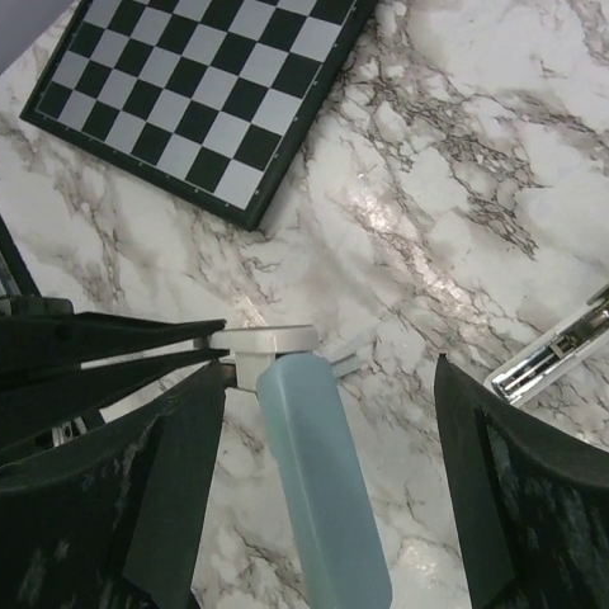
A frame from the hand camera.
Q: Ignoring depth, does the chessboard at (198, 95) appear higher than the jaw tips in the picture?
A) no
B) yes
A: B
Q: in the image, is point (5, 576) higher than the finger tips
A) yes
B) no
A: B
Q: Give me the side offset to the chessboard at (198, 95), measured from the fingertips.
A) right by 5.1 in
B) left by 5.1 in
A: B
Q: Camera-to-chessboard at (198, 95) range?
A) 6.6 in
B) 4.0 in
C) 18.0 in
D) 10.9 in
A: C
